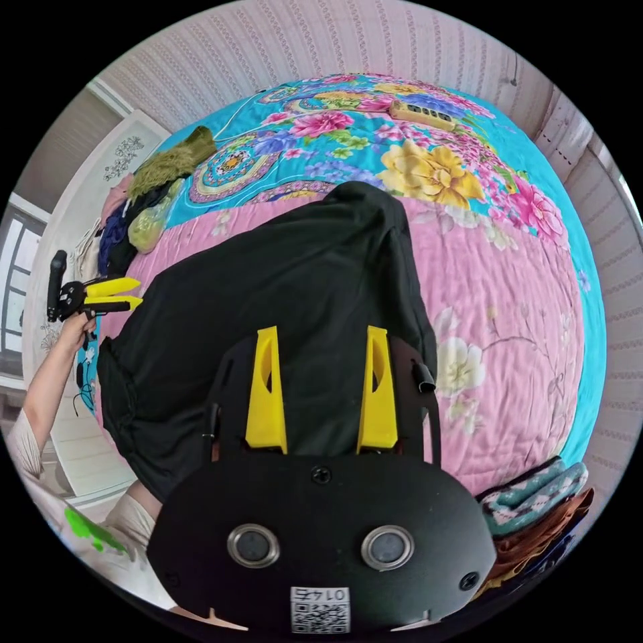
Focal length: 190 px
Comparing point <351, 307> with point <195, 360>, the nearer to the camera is point <351, 307>.
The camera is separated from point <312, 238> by 264 mm.
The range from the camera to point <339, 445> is 223 mm.
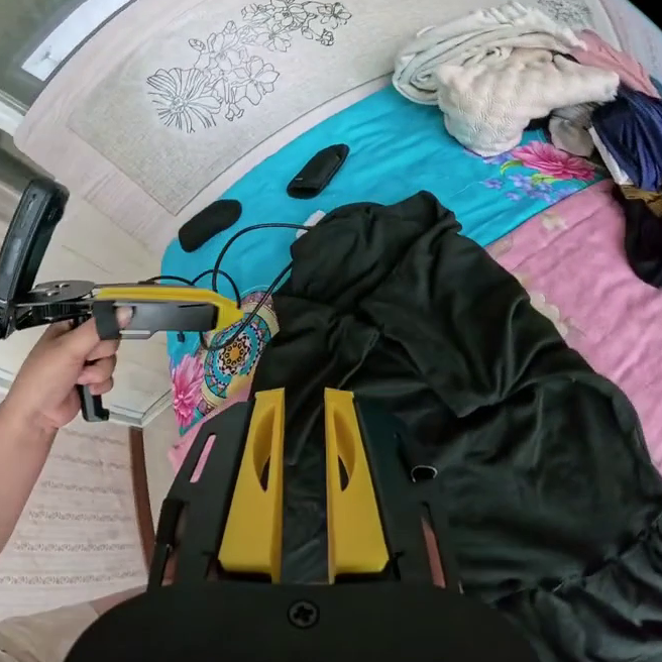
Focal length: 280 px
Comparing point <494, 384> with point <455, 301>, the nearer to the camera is point <494, 384>.
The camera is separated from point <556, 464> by 178 mm.
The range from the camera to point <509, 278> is 264 mm.
